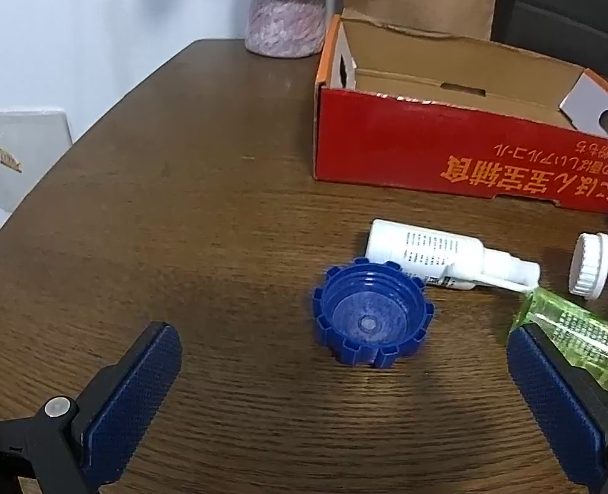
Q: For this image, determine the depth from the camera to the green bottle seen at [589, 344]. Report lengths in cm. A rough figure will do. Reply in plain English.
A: Maybe 14 centimetres.
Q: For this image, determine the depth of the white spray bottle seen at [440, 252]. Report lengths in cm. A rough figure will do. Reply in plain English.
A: Maybe 18 centimetres.
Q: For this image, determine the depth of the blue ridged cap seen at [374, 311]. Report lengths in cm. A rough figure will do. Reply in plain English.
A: Maybe 18 centimetres.
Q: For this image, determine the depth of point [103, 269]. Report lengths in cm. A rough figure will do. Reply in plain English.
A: Maybe 20 centimetres.
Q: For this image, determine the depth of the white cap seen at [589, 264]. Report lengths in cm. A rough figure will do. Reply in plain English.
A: Maybe 17 centimetres.
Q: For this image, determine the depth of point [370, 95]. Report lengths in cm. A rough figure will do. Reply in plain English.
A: Maybe 21 centimetres.
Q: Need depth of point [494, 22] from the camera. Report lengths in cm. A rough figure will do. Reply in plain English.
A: The camera is 40 centimetres from point [494, 22].
